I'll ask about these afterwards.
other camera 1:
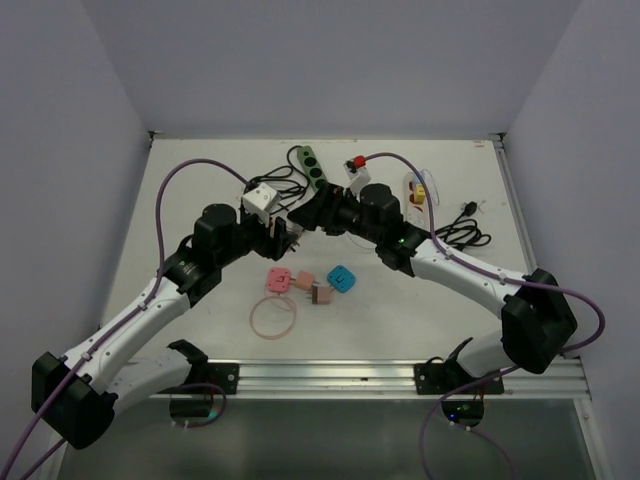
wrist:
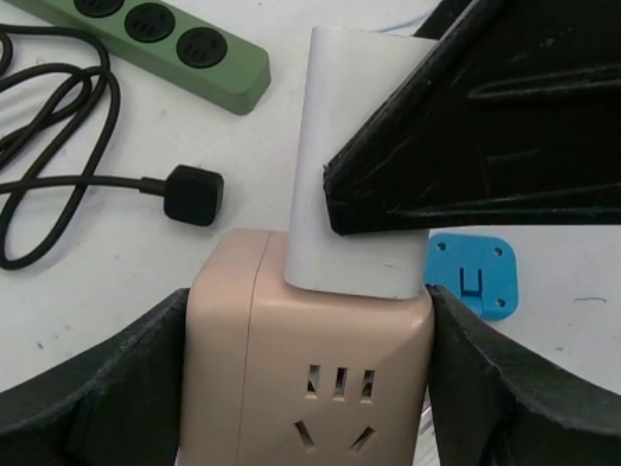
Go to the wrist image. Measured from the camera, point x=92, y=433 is 3.3 inches away.
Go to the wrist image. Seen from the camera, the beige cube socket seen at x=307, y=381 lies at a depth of 4.7 inches.
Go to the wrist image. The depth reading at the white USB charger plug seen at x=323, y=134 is 4.3 inches.
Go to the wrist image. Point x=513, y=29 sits 3.4 inches from the camera.
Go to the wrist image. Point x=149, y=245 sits 14.7 inches from the camera.
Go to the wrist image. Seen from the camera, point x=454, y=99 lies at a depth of 3.7 inches.
